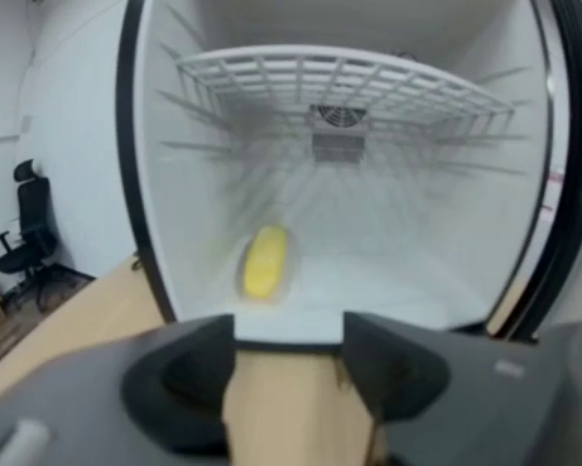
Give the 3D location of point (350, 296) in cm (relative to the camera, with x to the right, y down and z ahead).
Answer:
(7.5, 8.1, 23.2)

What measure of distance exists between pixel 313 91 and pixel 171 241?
0.758 ft

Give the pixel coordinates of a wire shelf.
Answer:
(342, 89)

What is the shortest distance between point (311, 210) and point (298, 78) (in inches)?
8.37

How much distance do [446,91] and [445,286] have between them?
25.4cm

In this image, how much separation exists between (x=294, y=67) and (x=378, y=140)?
0.210 m

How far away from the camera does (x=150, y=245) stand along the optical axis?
136 millimetres

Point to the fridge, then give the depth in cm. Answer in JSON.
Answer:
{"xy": [212, 152], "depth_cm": 21.1}

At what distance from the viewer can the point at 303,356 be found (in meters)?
0.203

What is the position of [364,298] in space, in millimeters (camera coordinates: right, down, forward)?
(92, 83, 227)

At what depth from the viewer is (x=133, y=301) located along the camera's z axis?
260 mm

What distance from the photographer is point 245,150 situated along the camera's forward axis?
0.299 meters

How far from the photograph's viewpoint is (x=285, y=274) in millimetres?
274

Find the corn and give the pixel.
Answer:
(267, 265)

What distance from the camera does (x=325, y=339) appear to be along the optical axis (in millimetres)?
176

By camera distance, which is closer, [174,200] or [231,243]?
[174,200]

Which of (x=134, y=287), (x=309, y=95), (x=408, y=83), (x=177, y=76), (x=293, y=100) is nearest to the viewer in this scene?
(x=177, y=76)

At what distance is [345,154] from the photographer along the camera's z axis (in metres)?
0.299

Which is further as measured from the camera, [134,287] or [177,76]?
[134,287]

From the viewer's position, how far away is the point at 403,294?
22.9 centimetres
